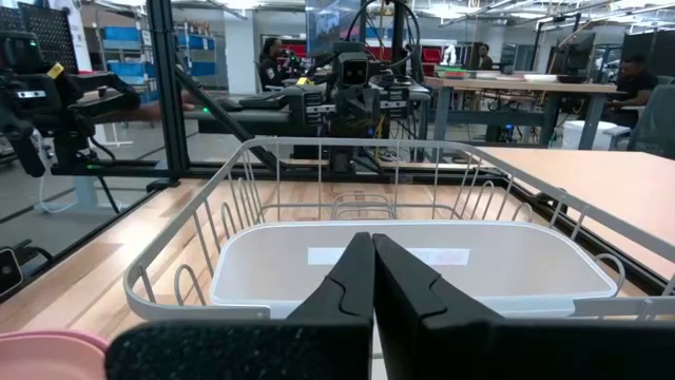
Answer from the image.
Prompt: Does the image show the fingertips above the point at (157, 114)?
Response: no

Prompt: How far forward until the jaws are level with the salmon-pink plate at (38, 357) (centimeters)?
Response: 10.3 centimetres

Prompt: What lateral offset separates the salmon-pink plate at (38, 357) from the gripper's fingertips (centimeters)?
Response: left 24.5 centimetres

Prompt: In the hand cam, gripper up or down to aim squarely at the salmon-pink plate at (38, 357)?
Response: down

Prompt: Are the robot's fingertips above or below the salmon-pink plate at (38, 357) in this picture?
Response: above

